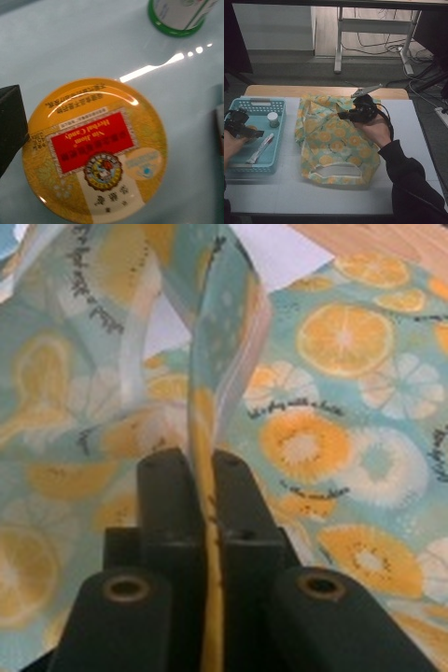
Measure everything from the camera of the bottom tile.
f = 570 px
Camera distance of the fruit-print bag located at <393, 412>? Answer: around 31.4 cm
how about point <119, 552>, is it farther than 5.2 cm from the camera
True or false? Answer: true
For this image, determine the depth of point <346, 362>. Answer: around 33.3 cm
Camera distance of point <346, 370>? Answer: around 33.0 cm
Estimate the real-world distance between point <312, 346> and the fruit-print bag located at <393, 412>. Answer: around 6.0 cm
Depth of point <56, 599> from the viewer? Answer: around 23.9 cm
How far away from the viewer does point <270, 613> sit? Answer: around 7.3 cm
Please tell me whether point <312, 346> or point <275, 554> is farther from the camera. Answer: point <312, 346>
